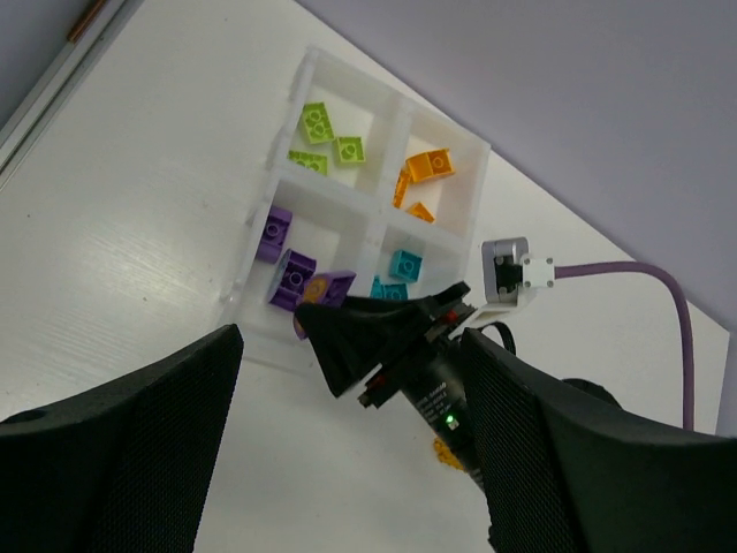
- Tell the distance of the fingers tips to the lime green plastic brick near [316, 121].
- 424 millimetres
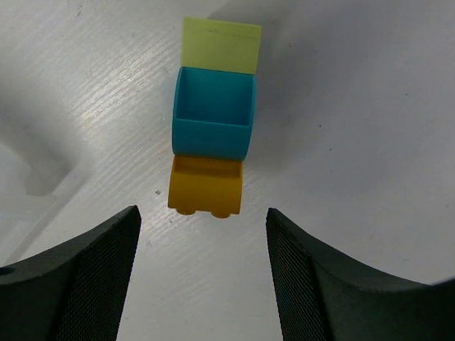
- Tell the distance of the fingers tips to the lime green plastic brick.
- 73 millimetres
